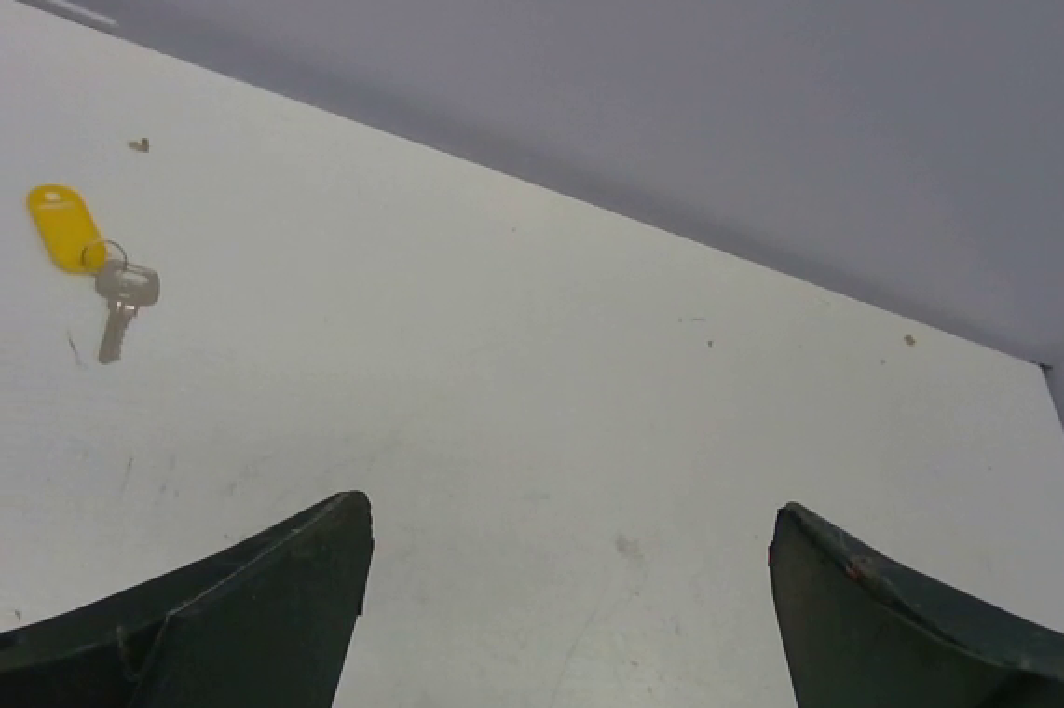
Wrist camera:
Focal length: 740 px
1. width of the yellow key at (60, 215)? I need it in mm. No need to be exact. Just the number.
23
